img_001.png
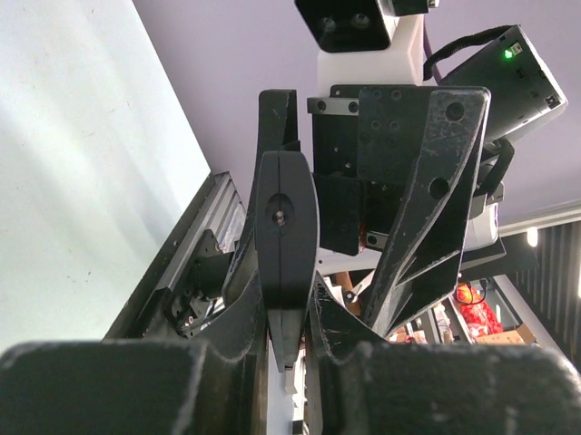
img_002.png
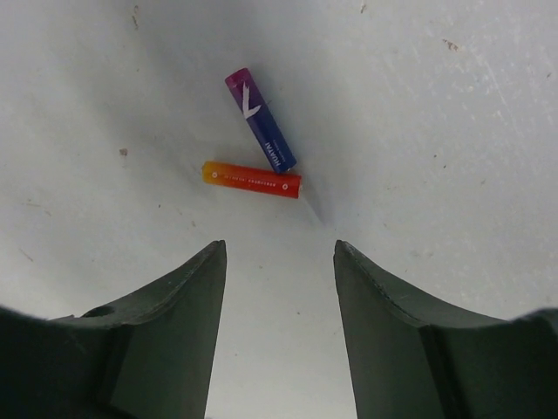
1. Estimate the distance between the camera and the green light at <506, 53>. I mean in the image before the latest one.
201 mm
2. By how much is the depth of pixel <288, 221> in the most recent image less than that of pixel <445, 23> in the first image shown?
430 mm
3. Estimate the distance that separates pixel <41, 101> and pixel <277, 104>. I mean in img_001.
276 mm
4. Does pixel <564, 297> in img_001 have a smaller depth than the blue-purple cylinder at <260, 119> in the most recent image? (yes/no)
no
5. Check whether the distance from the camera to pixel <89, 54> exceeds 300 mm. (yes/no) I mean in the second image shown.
no
